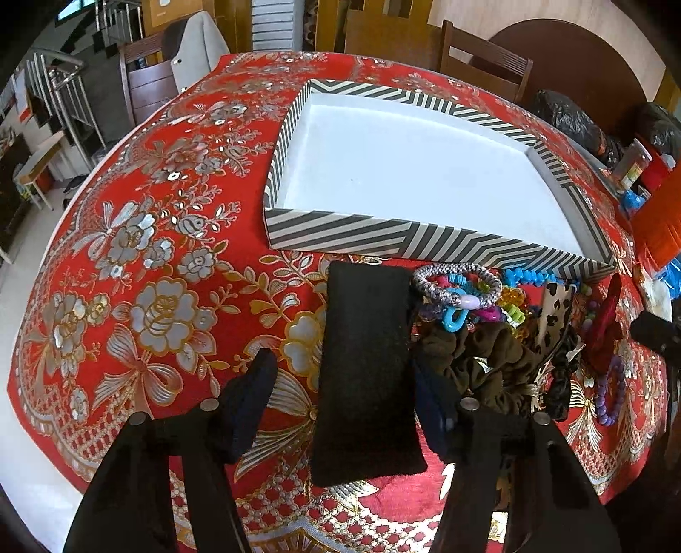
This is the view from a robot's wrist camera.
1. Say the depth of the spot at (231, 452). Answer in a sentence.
I'd say 6.2 cm.
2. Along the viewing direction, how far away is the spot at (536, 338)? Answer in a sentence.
It's about 12.6 cm away.
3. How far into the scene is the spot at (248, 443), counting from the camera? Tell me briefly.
Around 7.5 cm.
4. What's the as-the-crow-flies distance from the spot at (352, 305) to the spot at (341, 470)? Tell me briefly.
~7.1 cm
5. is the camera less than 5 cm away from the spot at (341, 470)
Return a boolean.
false
